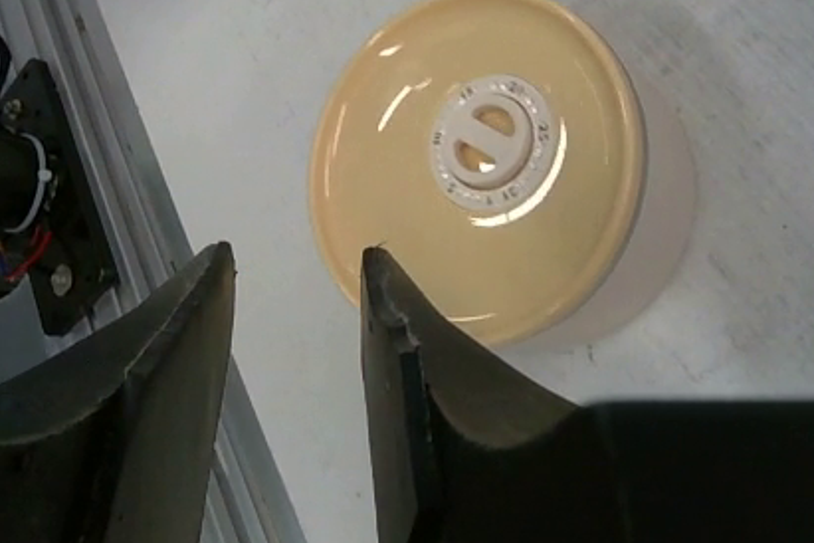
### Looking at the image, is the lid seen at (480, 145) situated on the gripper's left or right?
From what I can see, right.

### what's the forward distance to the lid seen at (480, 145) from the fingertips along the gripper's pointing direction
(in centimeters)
About 7.7 centimeters along the axis.

